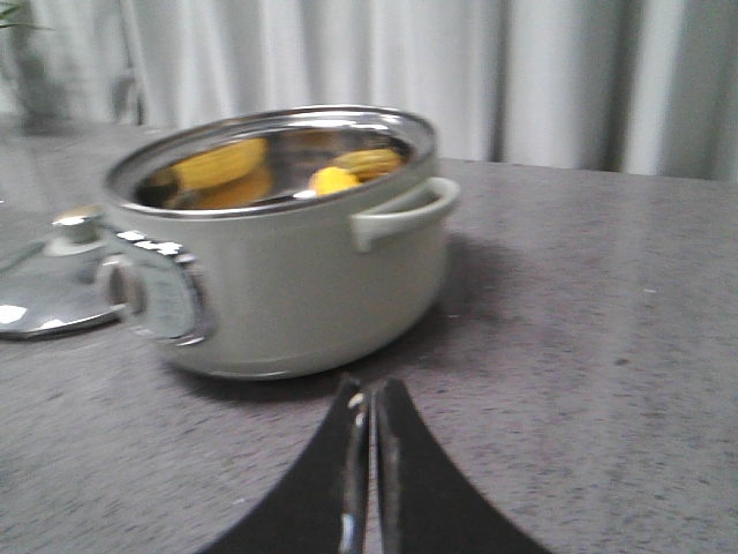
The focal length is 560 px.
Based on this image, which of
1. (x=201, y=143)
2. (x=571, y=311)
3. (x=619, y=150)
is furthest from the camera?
(x=619, y=150)

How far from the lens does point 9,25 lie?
3.945 ft

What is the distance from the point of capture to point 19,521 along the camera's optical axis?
0.307 metres

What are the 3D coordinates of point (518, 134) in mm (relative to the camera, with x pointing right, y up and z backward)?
(177, 160, -694)

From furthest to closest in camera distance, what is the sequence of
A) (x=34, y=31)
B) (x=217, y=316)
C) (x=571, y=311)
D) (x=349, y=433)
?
(x=34, y=31)
(x=571, y=311)
(x=217, y=316)
(x=349, y=433)

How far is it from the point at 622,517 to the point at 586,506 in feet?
0.054

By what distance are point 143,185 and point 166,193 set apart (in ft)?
0.092

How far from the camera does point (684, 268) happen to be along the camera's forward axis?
0.467 metres

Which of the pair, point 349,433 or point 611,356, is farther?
point 611,356

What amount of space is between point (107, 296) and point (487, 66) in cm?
50.5

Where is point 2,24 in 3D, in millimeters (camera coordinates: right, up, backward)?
(-788, 510, -1206)

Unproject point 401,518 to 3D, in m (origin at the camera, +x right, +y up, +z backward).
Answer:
(0.003, -0.030, -0.068)

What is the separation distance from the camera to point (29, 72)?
4.069 ft

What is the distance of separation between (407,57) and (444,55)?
2.04 inches

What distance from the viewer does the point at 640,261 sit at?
0.483 metres

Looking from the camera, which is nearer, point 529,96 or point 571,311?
point 571,311

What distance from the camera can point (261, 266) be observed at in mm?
323

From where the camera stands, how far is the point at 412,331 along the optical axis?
1.387ft

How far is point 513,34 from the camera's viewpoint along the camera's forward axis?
25.20 inches

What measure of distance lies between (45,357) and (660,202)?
22.81 inches

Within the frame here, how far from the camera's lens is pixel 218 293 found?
332mm

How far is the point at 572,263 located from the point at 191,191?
32.9 cm

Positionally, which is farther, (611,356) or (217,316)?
(611,356)
